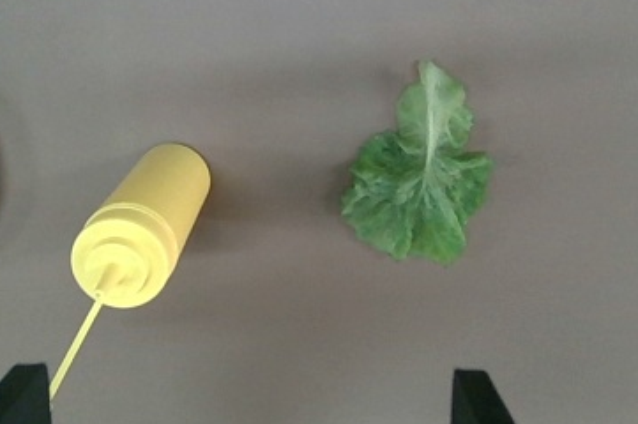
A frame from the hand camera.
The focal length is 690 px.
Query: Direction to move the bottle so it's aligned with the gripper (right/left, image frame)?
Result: right
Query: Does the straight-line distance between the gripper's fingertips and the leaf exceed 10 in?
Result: yes
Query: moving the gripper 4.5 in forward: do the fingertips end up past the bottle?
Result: no
